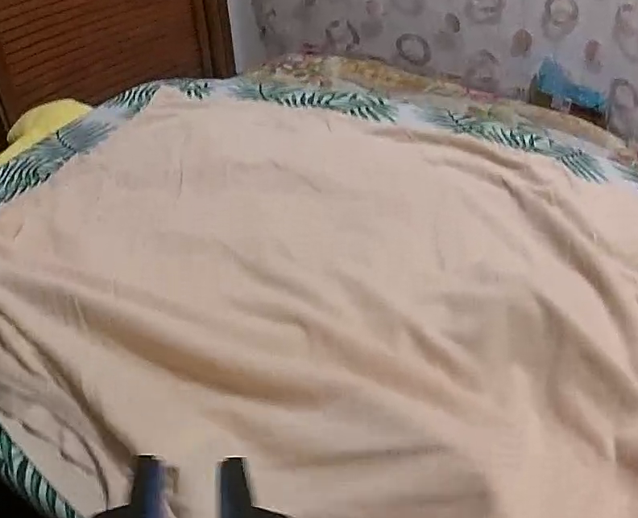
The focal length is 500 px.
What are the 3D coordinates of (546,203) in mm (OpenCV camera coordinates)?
(136, -37, 279)

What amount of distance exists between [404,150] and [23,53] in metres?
0.888

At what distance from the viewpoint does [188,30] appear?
4.312ft

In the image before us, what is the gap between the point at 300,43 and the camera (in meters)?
2.267

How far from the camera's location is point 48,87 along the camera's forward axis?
0.926m

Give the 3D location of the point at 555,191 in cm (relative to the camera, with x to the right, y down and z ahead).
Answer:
(14.8, -4.6, 28.8)

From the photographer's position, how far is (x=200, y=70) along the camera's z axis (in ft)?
4.614

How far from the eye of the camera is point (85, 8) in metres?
0.962

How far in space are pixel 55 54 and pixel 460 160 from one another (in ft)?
3.129

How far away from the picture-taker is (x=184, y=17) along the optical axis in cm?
128.8

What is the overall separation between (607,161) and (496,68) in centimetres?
186.0

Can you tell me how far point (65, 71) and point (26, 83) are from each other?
0.110m

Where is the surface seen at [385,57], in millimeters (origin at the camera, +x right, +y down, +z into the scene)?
(336, -907, 2149)

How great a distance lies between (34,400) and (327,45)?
2304 mm

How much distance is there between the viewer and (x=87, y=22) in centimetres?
97.8

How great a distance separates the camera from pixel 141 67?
1179mm

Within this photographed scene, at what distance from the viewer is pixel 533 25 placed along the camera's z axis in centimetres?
180.1
